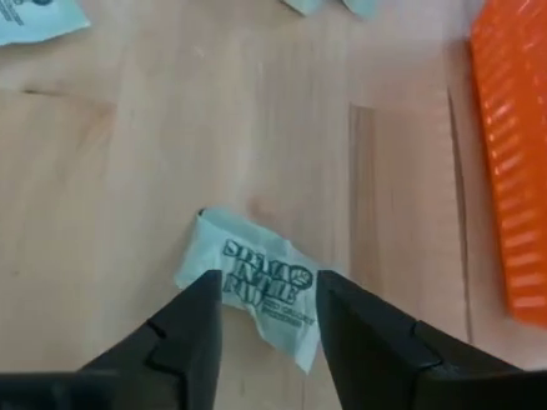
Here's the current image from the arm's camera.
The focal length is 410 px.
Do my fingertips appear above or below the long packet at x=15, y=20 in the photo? Below
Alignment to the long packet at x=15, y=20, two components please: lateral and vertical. 0.089 m left / 0.072 m up
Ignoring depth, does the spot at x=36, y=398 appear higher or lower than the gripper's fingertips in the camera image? Lower
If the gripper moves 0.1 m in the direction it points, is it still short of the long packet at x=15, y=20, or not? Nope
